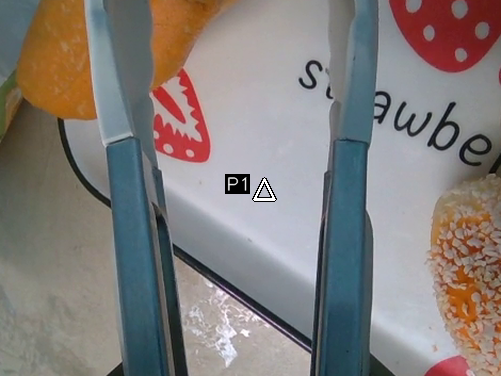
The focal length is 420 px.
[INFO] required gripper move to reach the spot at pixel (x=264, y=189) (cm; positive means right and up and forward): [+0.7, +0.0, +10.9]
